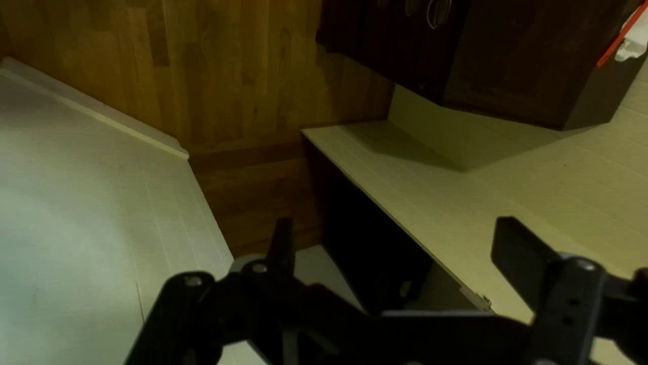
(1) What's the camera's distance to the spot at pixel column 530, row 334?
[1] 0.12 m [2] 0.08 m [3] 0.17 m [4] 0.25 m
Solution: 2
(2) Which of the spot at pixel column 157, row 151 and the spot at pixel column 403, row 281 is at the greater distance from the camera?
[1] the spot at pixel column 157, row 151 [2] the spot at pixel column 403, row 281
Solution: 2
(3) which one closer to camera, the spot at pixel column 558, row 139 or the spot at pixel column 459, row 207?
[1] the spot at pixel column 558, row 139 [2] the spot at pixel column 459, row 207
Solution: 1
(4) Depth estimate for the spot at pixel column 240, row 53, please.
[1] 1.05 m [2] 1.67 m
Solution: 2
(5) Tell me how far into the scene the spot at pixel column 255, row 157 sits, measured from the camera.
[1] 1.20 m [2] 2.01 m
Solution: 2
